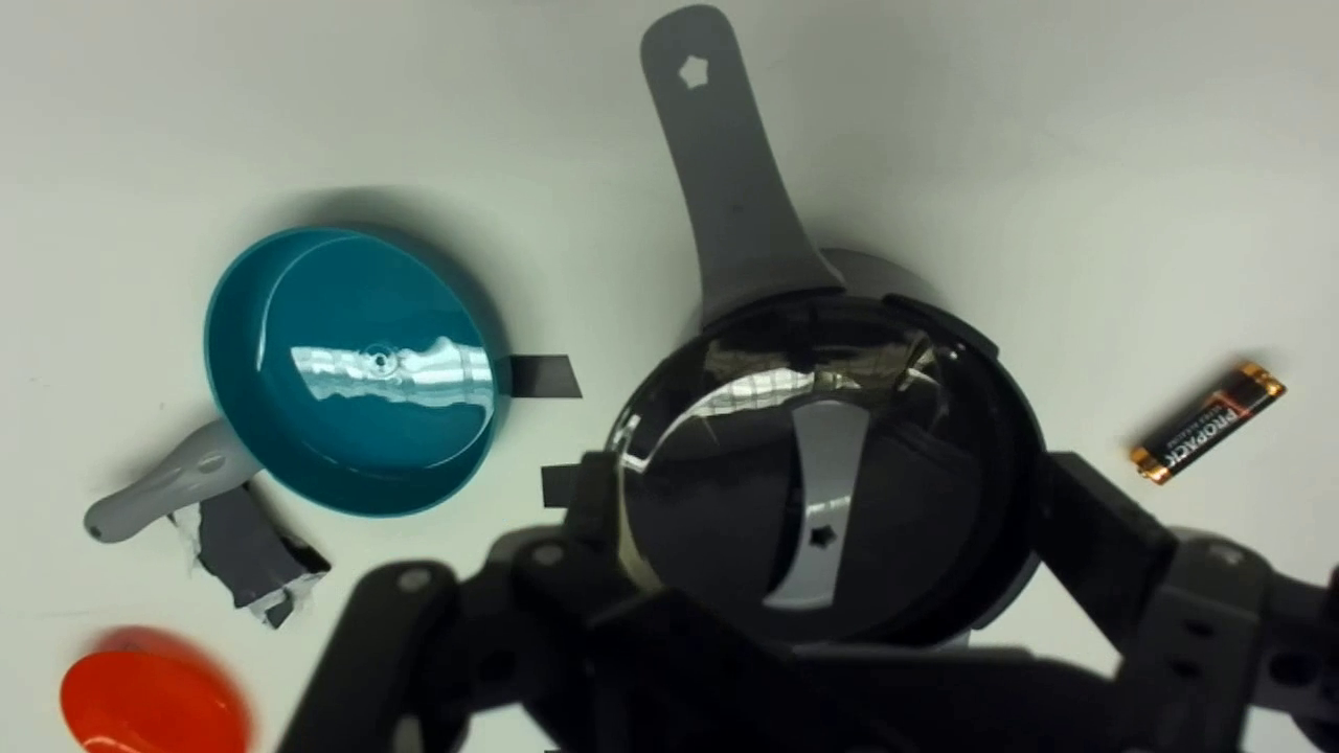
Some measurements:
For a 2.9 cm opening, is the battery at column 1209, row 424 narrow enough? yep
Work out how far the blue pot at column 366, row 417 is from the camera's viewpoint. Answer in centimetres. Looks like 31.4 cm.
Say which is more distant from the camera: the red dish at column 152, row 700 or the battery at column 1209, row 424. the red dish
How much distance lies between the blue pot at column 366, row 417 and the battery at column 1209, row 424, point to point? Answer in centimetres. Around 31.0 cm, point to point.
